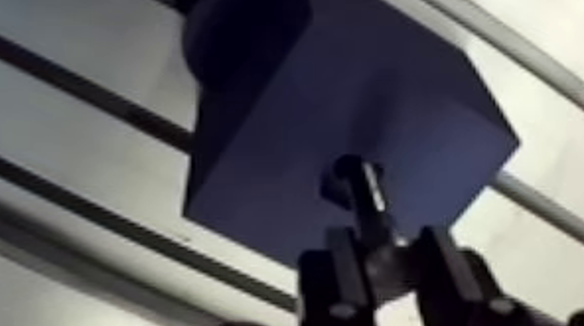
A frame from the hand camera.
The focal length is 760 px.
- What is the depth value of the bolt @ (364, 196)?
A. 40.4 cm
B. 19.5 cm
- B.
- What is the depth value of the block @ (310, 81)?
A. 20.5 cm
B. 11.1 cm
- A.
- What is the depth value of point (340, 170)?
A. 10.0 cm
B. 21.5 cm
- B.
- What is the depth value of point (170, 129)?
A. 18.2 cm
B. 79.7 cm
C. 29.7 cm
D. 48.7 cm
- C.
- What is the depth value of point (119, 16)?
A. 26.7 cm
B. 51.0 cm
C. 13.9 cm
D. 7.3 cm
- A.
